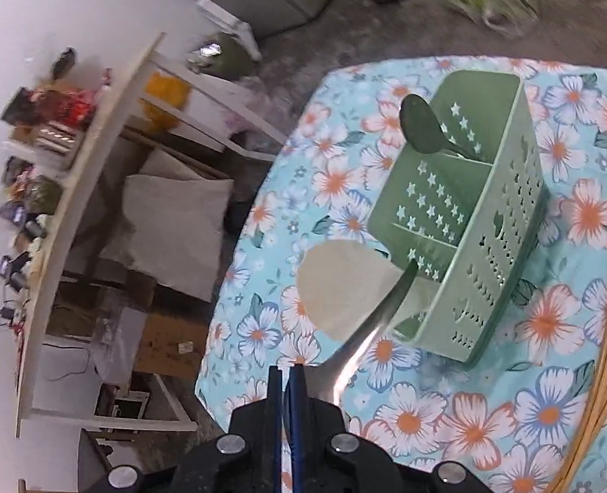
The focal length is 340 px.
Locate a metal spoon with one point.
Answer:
[368, 327]

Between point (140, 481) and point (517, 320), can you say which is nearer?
point (140, 481)

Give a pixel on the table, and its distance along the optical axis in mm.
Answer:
[473, 422], 218 mm

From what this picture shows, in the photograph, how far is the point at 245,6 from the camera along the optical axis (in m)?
1.626

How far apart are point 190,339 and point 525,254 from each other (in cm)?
115.4

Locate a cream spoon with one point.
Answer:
[340,288]

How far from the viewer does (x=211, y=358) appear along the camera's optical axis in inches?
17.59

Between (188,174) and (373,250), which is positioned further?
(188,174)

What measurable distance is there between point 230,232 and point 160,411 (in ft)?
2.887

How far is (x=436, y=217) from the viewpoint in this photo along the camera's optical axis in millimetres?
243

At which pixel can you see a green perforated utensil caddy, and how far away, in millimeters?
[462,210], 259 millimeters

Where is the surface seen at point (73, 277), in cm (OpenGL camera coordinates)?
(-126.5, -12.9, -157.4)

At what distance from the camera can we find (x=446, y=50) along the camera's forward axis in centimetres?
99.2

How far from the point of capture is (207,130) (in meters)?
1.358

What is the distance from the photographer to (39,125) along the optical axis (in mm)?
1132

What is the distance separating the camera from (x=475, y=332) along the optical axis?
0.222m

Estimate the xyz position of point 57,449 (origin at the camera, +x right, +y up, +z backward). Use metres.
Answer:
(-1.148, -0.907, -1.071)

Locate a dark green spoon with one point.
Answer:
[423, 130]

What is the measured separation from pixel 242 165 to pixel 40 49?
124.4cm

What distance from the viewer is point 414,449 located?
0.234 metres

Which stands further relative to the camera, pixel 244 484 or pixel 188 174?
pixel 188 174

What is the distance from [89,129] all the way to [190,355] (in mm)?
900
